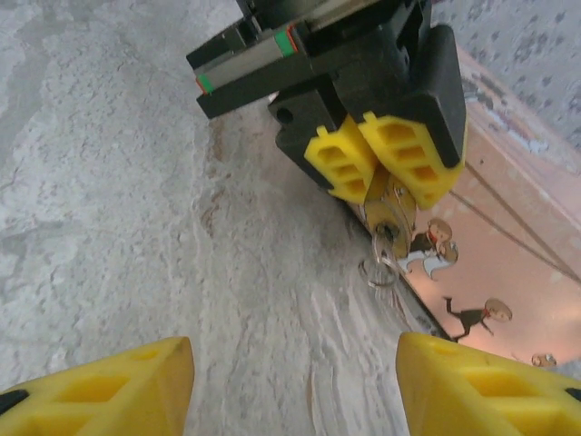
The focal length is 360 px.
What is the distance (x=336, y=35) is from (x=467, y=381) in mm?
93

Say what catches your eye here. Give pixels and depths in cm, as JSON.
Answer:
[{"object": "padlock", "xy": [391, 218], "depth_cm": 12.5}]

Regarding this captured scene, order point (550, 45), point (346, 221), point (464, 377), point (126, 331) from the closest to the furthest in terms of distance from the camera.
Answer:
point (464, 377), point (126, 331), point (346, 221), point (550, 45)

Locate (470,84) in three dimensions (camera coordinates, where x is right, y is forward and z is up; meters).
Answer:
(0.120, 0.236, 0.090)

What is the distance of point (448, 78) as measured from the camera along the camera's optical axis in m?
0.113

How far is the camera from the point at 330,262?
19.8 centimetres

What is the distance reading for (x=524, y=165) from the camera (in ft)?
0.567

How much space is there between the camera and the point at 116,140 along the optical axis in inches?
7.08

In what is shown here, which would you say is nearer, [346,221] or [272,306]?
[272,306]

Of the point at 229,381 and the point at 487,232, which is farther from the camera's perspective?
the point at 487,232

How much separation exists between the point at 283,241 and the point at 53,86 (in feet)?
0.473

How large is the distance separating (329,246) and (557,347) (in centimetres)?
12.5

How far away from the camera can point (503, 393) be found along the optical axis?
7.2 cm

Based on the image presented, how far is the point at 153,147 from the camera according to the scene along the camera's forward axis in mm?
189

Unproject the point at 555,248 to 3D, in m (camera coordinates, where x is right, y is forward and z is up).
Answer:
(0.122, 0.162, -0.014)

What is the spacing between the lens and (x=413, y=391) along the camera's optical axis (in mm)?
83

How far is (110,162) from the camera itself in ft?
0.557

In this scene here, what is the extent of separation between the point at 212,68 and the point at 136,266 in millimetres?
84
